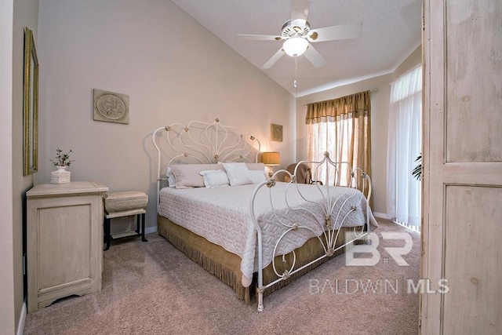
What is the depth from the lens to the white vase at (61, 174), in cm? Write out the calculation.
Edges: (50, 175), (70, 175)
Actual size across the view ≈ 18.1 cm
Size in the image = 70 - 50 = 20 px
Focal length ≈ 220 px
Depth = focal length × actual size / size in the image = 220 × 18.1 / 20 = 199.1 cm
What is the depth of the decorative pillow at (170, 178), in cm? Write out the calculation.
Edges: (168, 167), (172, 187)
Actual size across the view ≈ 29.2 cm
Size in the image = √((172 - 168)² + (187 - 167)²) = 20 px
Depth = focal length × actual size / size in the image = 220 × 29.2 / 20 = 321.2 cm
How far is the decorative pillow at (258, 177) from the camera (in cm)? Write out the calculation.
Edges: (250, 176), (266, 176)
Actual size across the view ≈ 26.2 cm
Size in the image = 266 - 250 = 16 px
Depth = focal length × actual size / size in the image = 220 × 26.2 / 16 = 360.2 cm
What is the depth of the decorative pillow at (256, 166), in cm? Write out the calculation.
Edges: (246, 166), (264, 166)
Actual size across the view ≈ 32.7 cm
Size in the image = 264 - 246 = 18 px
Depth = focal length × actual size / size in the image = 220 × 32.7 / 18 = 399.7 cm
